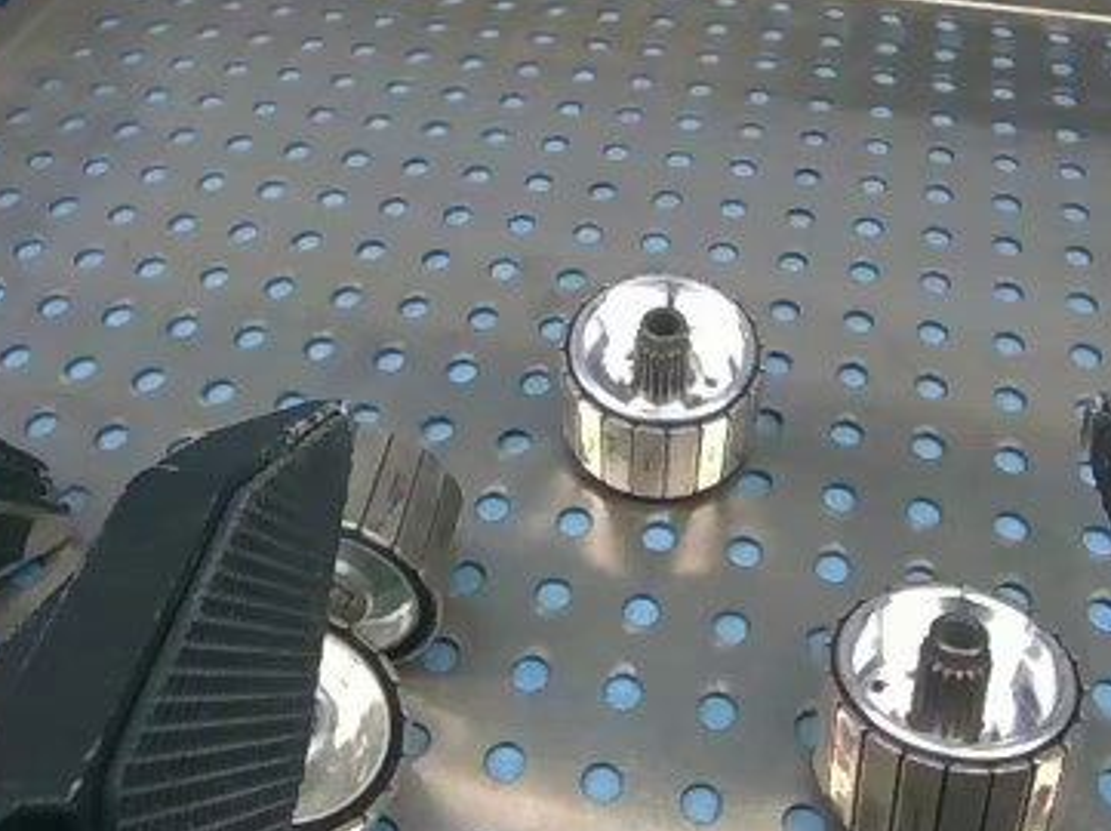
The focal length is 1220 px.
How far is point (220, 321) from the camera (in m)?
0.267
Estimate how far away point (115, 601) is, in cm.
7.0
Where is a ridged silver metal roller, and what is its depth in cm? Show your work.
Position in the image: (663, 349)
Edge pixels: (660, 275), (660, 497)
Apparent size = 497 - 275 = 222 px
Real size ≈ 4.2 cm
Distance from the camera = focal length · real size / apparent size = 1220 · 4.2 / 222 = 23.1 cm
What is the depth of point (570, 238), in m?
0.288
